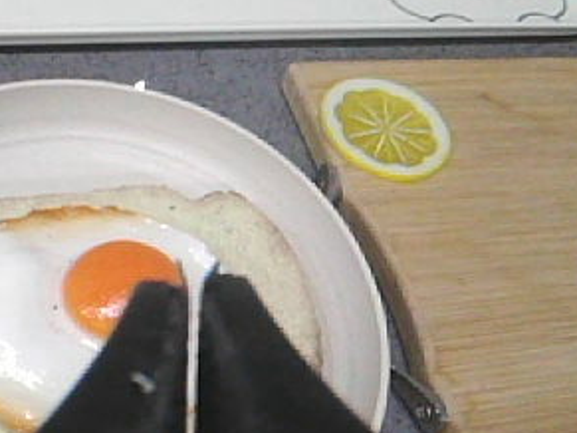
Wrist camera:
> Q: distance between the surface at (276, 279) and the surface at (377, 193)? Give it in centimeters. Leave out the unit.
7.0
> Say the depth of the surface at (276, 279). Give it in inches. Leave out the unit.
13.9
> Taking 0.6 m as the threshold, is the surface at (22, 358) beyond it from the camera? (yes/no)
No
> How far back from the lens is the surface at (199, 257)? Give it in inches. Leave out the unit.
13.5
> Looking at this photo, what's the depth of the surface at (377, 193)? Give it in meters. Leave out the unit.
0.400
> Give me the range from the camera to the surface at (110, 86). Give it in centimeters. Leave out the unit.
37.8
